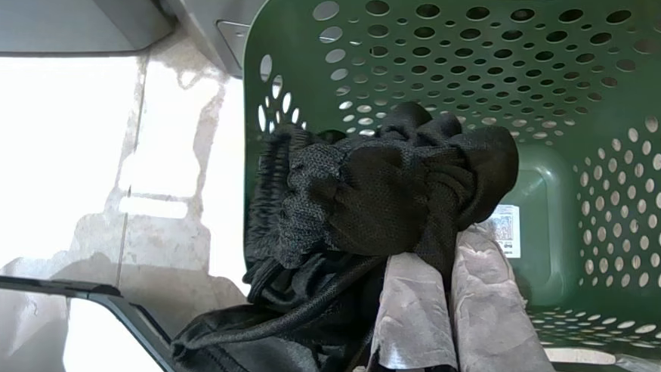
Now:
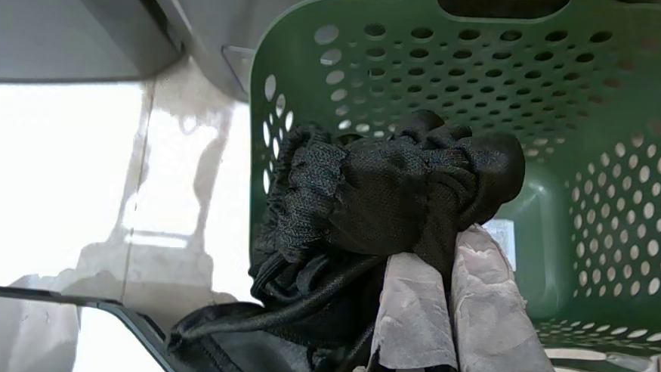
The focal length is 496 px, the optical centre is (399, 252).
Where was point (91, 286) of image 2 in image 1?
[85, 269]
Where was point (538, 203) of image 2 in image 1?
[545, 188]
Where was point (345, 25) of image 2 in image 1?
[346, 1]
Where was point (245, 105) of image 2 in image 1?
[240, 82]
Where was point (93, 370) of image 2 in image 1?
[84, 362]
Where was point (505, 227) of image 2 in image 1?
[510, 213]
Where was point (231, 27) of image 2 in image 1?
[226, 1]
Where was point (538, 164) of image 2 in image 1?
[547, 147]
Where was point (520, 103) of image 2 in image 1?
[530, 85]
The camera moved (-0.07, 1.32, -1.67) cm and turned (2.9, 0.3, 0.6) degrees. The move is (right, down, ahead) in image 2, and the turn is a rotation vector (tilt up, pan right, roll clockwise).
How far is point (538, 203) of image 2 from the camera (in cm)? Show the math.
Same point in image 1: (545, 188)
Lens distortion: small
Corrected for the turn = (545, 188) rotated by (-2.9, -0.3, -0.6) degrees = (541, 212)
Disparity in y = 212 − 203 = 9 px, too small to triangulate
Depth ≈ 66.7 cm
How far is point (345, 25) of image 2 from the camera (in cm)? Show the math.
Same point in image 1: (346, 1)
Lens distortion: small
Corrected for the turn = (346, 1) rotated by (-2.9, -0.3, -0.6) degrees = (342, 32)
Disparity in y = 32 − 25 = 7 px, too small to triangulate
Depth ≈ 39.6 cm
